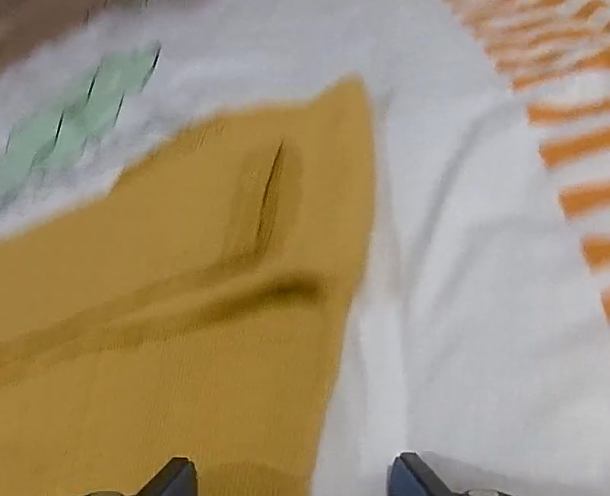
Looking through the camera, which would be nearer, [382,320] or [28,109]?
[382,320]

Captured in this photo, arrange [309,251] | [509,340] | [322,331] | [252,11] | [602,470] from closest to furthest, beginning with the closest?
[602,470], [509,340], [322,331], [309,251], [252,11]

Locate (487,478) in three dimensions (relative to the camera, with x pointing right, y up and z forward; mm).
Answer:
(47, -57, 129)

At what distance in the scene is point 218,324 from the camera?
20.5cm

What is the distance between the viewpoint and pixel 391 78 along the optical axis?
323 mm

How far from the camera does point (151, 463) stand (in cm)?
16.7

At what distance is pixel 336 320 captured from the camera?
0.19 meters

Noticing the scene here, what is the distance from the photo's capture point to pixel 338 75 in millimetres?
352

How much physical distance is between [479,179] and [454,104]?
0.07 meters

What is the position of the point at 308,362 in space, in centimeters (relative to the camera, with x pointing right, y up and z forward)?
(0.1, -3.6, 17.7)

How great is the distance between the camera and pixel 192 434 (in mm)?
171

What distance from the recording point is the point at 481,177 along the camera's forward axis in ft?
0.74

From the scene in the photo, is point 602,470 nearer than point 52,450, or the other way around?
point 602,470

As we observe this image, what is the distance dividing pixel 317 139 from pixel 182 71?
26.4cm

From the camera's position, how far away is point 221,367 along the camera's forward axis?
18.8cm

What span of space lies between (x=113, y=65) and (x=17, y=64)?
447 mm

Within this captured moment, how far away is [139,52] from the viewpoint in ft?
2.02

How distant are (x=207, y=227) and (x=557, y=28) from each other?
240mm

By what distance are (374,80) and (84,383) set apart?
233mm

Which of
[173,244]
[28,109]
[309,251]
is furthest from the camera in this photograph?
[28,109]

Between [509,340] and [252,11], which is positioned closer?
[509,340]

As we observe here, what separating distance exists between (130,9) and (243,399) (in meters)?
0.88

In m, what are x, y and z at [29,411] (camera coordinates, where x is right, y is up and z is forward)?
(-0.116, -0.065, 0.210)
